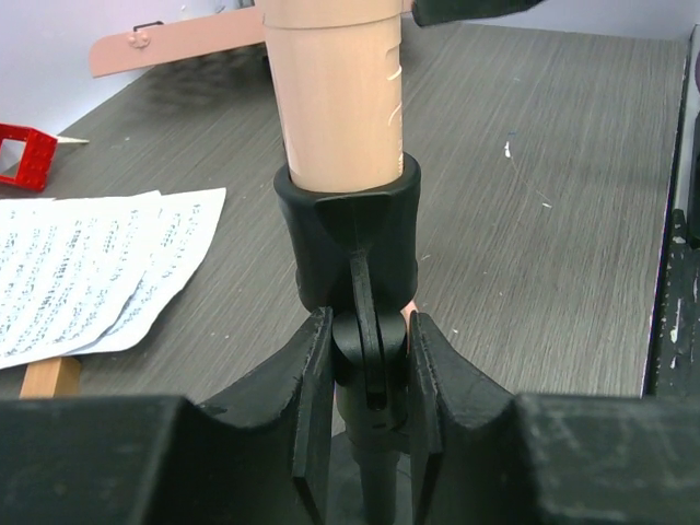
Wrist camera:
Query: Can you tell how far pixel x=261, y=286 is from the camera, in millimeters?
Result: 404 mm
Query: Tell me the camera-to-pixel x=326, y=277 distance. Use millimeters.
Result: 144 mm
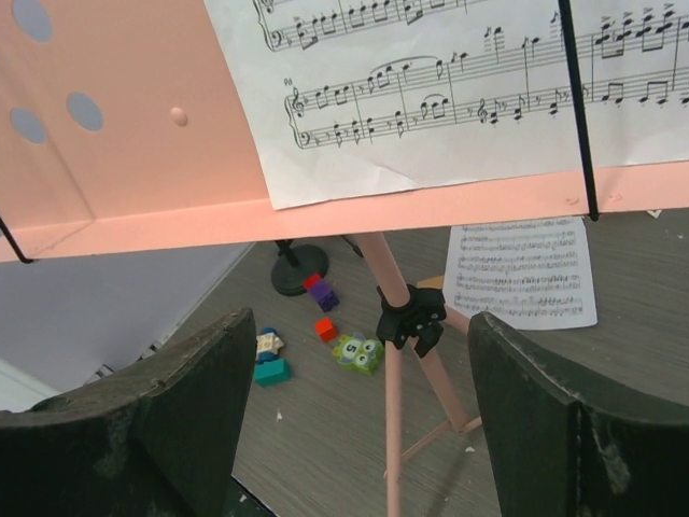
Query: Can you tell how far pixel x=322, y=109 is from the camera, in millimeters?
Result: 192 mm
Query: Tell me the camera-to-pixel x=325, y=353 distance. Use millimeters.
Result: 728 mm
